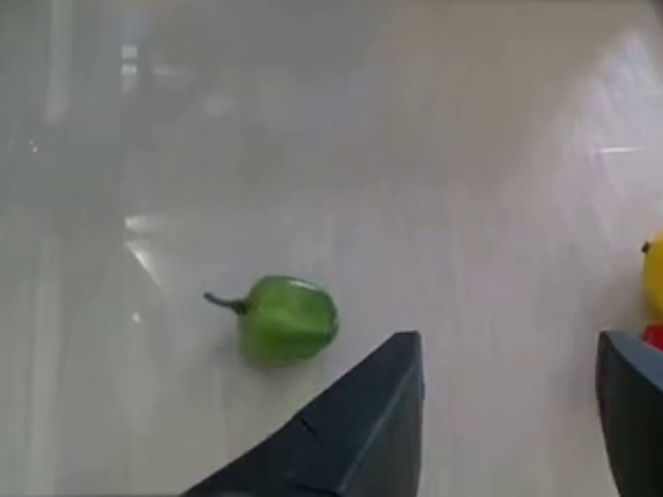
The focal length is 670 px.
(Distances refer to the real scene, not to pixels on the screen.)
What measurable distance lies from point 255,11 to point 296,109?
6.8cm

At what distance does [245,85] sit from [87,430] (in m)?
0.167

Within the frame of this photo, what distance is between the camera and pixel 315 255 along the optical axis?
282mm

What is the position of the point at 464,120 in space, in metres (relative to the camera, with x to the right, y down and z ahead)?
(0.068, -0.065, 0.332)

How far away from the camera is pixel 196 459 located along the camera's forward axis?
0.778 ft

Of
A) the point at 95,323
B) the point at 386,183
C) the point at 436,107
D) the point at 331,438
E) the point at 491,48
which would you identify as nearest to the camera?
the point at 331,438

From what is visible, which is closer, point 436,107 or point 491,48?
point 436,107

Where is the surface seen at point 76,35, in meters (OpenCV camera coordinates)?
(-0.114, -0.097, 0.330)

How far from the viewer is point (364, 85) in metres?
0.336

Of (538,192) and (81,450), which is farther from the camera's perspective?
(538,192)

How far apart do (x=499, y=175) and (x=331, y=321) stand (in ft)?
0.401

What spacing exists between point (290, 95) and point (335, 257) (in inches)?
3.56

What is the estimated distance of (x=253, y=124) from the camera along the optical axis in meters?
0.314

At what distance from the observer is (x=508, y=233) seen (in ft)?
0.977

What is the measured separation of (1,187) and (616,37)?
0.330 metres

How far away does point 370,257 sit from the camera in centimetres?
28.4

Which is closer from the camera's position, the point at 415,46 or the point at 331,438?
the point at 331,438

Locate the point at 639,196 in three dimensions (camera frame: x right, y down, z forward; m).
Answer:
(0.156, -0.027, 0.318)

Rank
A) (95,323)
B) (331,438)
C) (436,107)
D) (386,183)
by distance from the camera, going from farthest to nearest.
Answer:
(436,107)
(386,183)
(95,323)
(331,438)

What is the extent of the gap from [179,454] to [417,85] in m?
0.207

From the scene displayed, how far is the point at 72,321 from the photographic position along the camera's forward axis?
0.259 m

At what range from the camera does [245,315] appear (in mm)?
242

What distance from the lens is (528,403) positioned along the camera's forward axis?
0.842 feet
